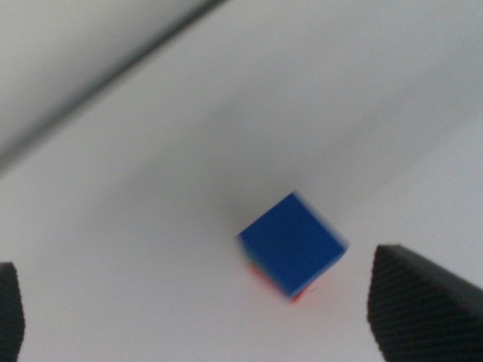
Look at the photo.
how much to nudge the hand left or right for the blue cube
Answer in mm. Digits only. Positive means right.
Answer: +81
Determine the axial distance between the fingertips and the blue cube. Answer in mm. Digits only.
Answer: 163
